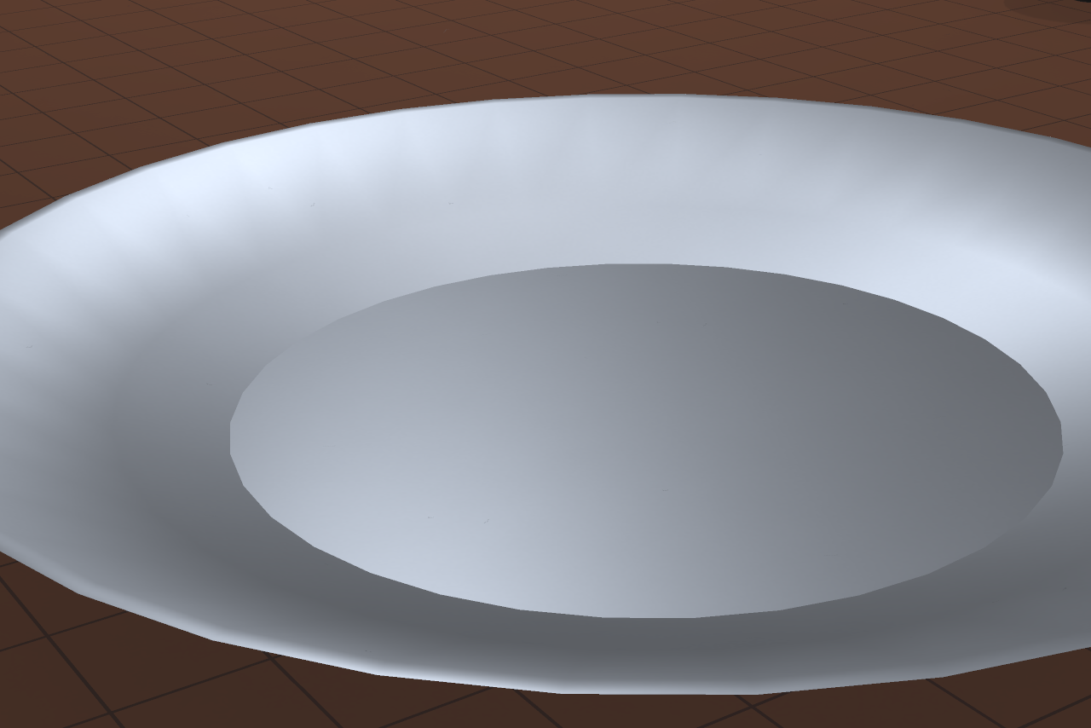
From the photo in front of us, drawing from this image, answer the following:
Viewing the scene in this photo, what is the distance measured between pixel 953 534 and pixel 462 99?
261 mm

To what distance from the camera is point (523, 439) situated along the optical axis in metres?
0.314

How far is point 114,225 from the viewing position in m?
0.363

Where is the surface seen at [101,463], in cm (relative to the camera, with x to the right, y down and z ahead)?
(-6.6, 1.5, 29.2)

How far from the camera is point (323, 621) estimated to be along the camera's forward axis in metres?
0.241

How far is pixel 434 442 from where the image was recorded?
314 millimetres

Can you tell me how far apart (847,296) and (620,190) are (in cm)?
5.9

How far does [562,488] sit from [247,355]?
75 millimetres

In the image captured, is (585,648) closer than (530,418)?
Yes

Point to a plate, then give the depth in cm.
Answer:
[570,394], 33.0 cm

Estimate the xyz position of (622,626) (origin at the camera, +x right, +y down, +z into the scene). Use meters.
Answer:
(0.010, 0.034, 0.258)

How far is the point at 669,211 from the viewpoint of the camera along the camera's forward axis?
0.399m

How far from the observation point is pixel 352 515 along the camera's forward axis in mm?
291

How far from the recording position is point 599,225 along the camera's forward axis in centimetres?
39.6

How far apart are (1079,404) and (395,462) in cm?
11.2

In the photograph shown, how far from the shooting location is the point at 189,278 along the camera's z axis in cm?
35.9

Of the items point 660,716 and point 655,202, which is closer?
point 660,716
